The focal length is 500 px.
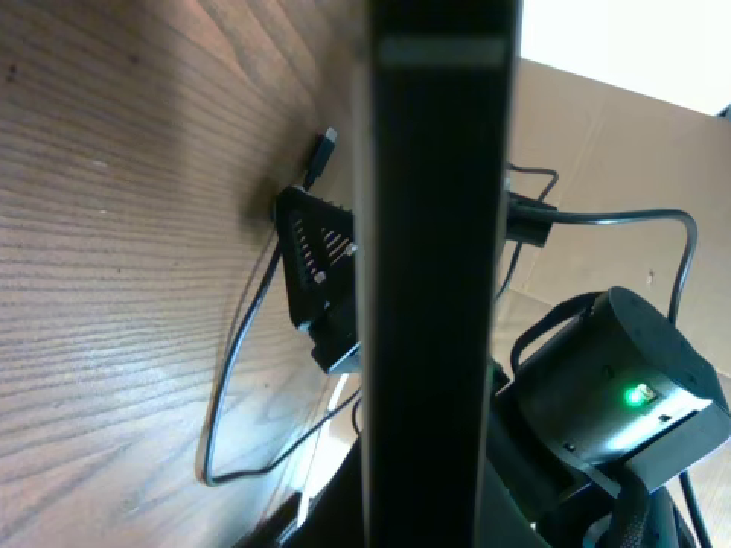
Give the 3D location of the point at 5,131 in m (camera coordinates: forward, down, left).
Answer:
(0.140, -0.038, 0.095)

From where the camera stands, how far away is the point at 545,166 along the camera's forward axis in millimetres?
905

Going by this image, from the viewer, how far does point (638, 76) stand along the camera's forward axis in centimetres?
78.7

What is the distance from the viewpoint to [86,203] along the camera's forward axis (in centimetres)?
17.2

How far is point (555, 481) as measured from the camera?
8.15 inches

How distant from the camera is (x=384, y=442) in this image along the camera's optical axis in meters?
0.054

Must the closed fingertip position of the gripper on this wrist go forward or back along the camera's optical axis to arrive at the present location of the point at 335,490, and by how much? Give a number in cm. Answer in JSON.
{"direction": "back", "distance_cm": 2.6}

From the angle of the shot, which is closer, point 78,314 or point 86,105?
point 86,105

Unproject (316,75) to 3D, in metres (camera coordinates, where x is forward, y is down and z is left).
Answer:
(0.272, -0.108, 0.026)

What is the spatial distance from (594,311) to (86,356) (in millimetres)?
200

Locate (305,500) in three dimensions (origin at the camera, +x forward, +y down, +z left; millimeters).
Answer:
(636, 287, 75)

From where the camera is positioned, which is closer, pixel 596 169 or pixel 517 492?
pixel 517 492

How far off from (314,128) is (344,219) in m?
0.078

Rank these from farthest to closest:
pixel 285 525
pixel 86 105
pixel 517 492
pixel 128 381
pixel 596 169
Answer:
1. pixel 596 169
2. pixel 285 525
3. pixel 128 381
4. pixel 517 492
5. pixel 86 105

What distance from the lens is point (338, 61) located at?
0.288 m

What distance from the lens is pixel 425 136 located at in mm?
42

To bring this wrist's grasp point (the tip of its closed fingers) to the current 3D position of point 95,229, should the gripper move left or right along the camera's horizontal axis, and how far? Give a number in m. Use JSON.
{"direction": "left", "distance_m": 0.102}

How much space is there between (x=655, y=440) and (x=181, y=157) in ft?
0.718

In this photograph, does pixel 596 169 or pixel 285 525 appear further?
pixel 596 169

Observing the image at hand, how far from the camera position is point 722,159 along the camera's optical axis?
2.633ft

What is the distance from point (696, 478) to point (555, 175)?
0.601m

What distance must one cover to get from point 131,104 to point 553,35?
786 mm

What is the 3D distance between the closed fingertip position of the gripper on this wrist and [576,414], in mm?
120

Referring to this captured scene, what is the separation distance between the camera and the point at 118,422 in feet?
0.776

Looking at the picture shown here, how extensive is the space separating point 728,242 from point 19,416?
0.978 m

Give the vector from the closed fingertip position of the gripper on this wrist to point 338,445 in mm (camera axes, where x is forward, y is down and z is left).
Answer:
(622, 212, 46)

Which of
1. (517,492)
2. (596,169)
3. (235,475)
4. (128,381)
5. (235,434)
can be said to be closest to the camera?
(517,492)
